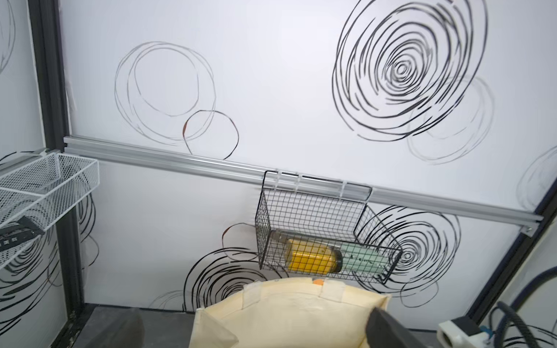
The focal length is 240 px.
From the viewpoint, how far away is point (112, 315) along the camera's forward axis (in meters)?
0.58

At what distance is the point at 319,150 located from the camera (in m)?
0.58

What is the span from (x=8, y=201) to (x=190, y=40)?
1.233ft

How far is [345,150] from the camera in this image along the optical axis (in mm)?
590

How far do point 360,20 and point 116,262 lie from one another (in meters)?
0.77

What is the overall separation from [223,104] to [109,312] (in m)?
0.58

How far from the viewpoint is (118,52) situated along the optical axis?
1.443ft

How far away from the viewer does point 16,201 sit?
1.039ft

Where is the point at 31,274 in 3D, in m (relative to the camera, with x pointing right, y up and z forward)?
(-0.505, -0.192, 0.448)

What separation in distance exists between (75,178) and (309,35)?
20.33 inches

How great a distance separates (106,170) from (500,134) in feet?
3.06

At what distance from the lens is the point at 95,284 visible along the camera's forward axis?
60.1cm

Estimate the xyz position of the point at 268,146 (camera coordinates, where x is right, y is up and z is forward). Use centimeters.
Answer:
(-2.5, 5.8, 55.5)

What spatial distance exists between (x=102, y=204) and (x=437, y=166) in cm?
82.6

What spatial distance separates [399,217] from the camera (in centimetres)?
69.4

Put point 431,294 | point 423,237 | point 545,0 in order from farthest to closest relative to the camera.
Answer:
1. point 431,294
2. point 423,237
3. point 545,0

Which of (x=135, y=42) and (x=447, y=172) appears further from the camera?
(x=447, y=172)

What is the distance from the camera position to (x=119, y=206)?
56.1 centimetres

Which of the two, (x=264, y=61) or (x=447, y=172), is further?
(x=447, y=172)

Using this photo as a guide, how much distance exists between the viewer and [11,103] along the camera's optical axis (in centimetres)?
36.6

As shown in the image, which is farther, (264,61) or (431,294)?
(431,294)

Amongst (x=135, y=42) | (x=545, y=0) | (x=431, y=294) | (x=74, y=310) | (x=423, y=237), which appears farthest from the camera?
(x=431, y=294)

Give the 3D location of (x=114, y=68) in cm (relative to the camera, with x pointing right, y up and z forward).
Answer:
(-31.9, 19.1, 44.8)
